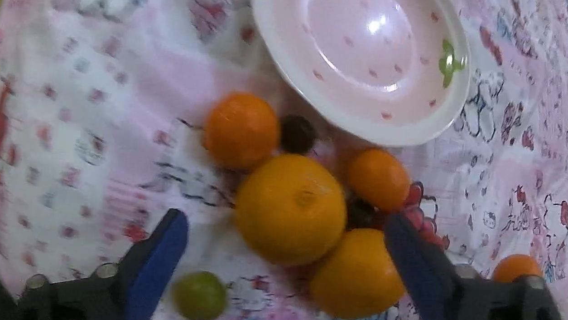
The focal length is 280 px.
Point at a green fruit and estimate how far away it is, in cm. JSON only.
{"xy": [199, 294], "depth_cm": 12.8}
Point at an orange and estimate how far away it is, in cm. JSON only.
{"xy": [289, 204], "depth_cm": 13.3}
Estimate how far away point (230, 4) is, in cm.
16.6
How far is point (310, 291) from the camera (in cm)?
15.2
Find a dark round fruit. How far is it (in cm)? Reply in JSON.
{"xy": [297, 130], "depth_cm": 17.3}
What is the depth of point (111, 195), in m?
0.134
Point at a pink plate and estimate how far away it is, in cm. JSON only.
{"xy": [357, 24], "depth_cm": 20.8}
